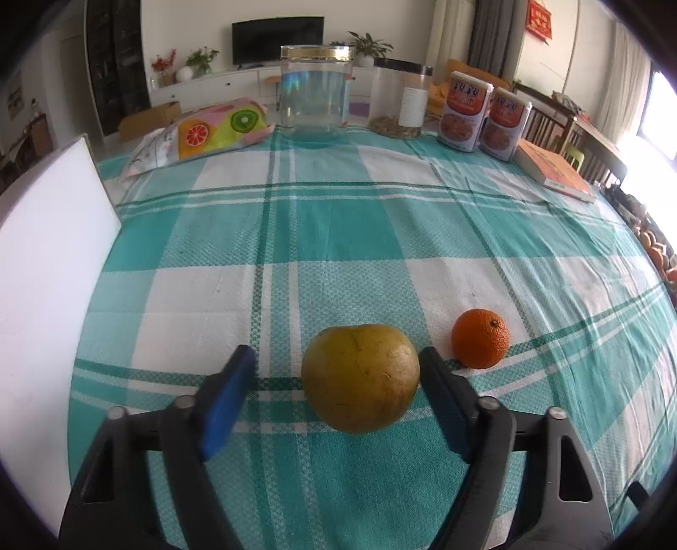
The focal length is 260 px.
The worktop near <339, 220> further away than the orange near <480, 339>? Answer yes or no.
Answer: yes
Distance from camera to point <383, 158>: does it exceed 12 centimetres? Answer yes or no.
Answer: yes
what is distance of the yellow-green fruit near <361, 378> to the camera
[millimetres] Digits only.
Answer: 83
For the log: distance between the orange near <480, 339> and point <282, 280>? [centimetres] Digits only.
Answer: 11.9
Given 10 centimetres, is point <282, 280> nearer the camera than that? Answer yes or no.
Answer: no
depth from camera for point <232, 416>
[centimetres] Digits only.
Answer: 8.0
